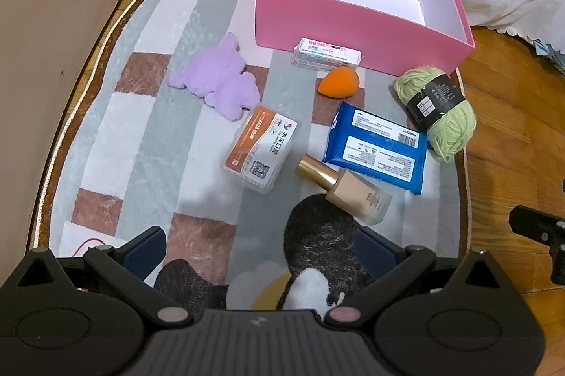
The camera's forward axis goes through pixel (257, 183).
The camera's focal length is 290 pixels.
Estimate the offset from the camera to the foundation bottle in centimeters, expressed along x right, y up, z backward. (9.0, -2.7, -29.4)
Give three numbers, x, y, z, in centimeters: the position of the orange sponge relative to the camera, with axes x right, y up, z backward. (9.8, 9.5, -33.6)
What is the position of the purple plush expressed in the camera frame? Axes: x right, y up, z backward. Answer in centimeters. (-4.6, 9.1, -32.6)
